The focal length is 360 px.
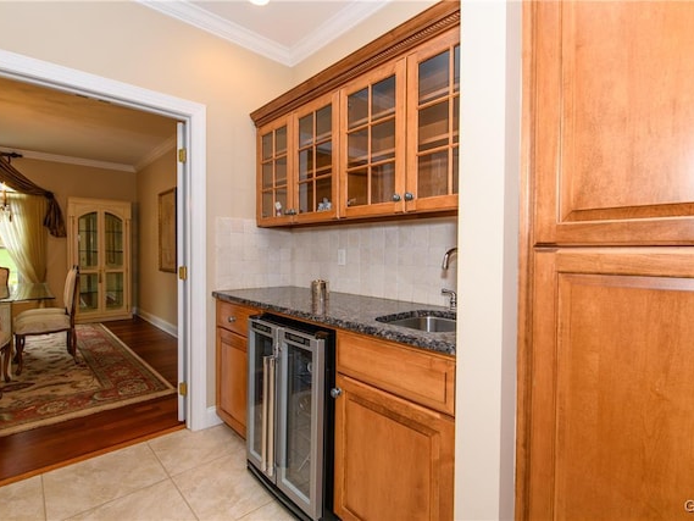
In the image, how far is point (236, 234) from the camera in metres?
2.55

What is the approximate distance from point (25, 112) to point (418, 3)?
13.6ft

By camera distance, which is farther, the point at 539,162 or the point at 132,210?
the point at 132,210

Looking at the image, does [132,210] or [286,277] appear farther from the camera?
[132,210]

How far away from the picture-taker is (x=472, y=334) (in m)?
1.04

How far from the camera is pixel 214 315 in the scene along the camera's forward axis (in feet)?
7.99

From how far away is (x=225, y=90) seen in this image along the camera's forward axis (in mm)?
2478

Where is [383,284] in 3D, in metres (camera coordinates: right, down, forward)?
(0.22, 0.15, 2.17)

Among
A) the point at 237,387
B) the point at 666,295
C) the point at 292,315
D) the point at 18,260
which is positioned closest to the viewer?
the point at 666,295

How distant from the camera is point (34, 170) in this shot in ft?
17.0

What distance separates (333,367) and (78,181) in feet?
20.0

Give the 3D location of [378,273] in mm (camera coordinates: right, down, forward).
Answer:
(192, 82, 2201)

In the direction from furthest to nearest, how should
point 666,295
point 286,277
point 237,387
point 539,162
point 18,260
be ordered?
point 18,260 > point 286,277 > point 237,387 > point 539,162 > point 666,295

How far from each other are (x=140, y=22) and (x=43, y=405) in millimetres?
2763

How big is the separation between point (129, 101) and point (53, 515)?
214 centimetres

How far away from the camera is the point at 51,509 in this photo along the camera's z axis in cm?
161

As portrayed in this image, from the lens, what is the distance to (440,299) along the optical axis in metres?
1.89

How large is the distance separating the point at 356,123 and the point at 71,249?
563 centimetres

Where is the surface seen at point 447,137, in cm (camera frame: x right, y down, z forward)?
(42, -52, 152)

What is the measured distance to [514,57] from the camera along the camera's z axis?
3.25 ft

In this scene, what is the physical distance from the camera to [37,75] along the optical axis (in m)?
1.79

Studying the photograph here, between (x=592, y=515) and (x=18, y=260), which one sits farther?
(x=18, y=260)

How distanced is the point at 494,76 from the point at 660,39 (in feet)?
1.12
